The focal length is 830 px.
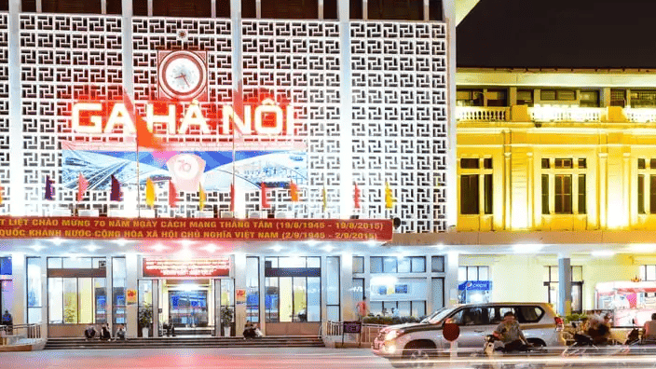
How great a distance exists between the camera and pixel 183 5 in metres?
33.1

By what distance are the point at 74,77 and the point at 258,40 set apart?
733cm

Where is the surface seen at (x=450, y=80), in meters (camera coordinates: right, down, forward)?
(4.76, -4.07, 34.31)

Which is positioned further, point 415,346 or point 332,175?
point 332,175

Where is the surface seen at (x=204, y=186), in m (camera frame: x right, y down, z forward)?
(-4.74, 0.10, 31.49)

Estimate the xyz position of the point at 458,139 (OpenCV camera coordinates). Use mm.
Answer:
(5347, -1827, 35838)

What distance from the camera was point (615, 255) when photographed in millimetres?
36749

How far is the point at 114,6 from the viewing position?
32.6 metres

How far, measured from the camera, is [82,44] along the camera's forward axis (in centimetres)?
3199

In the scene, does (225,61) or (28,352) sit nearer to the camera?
(28,352)

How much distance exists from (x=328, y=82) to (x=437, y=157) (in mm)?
5252

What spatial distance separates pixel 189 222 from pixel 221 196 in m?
3.57

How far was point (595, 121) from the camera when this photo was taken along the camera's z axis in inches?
1449

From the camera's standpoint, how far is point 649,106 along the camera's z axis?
38.9m

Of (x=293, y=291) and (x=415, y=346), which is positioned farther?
(x=293, y=291)

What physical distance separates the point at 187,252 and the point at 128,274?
2573 mm

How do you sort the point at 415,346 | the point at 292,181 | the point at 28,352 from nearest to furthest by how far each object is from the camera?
the point at 415,346, the point at 28,352, the point at 292,181

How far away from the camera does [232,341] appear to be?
3105cm

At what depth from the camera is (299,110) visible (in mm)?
33065

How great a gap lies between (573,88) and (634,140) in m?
3.46

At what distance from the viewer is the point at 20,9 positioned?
3184 cm

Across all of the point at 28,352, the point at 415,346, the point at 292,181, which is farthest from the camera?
the point at 292,181

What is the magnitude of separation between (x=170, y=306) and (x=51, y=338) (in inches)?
186
